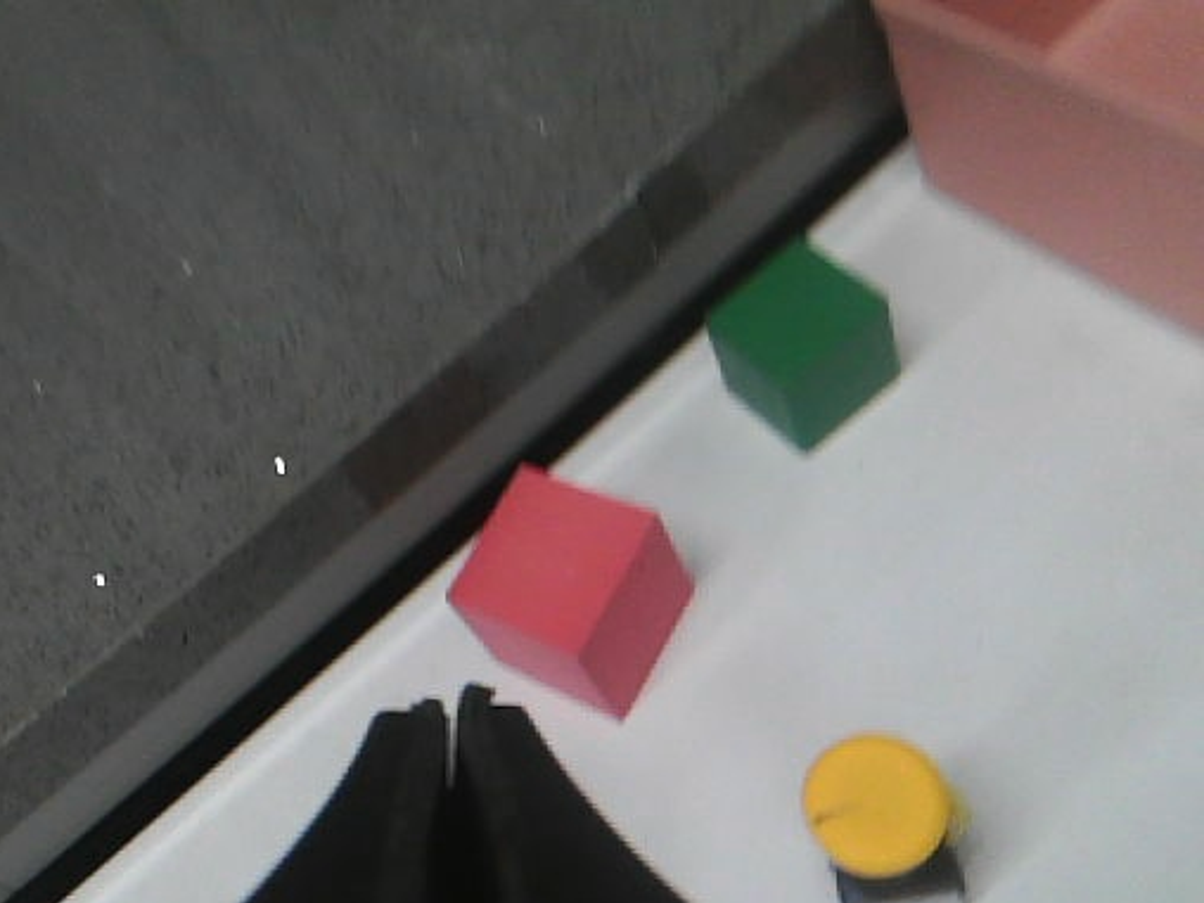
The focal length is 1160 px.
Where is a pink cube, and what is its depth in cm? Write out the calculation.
Location: (574, 586)
Edges: (482, 535), (670, 635)
Apparent span = sqrt((670 - 482)**2 + (635 - 535)**2) = 213 px
Physical span ~ 8.1 cm
Distance from the camera = focal length * physical span / apparent span = 1160 * 8.1 / 213 = 44.1 cm
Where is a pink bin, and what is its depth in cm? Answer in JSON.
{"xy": [1053, 107], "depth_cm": 38.8}
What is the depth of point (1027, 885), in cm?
36.0
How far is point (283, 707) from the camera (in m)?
0.51
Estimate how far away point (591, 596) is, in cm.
40.2
